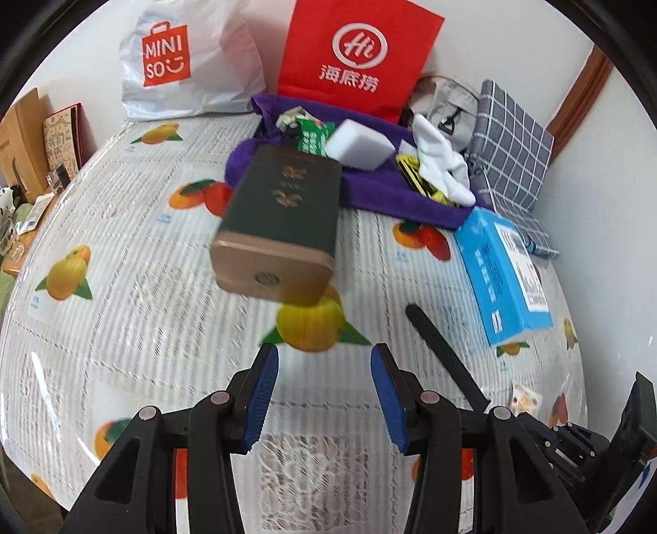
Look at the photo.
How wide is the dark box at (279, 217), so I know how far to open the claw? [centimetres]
7.5

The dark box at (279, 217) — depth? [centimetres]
15.7

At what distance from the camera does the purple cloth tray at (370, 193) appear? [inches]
9.9

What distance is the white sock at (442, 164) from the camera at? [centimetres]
27.1

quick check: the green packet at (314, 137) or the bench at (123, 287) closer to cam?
bench

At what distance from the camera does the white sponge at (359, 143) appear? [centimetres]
25.3

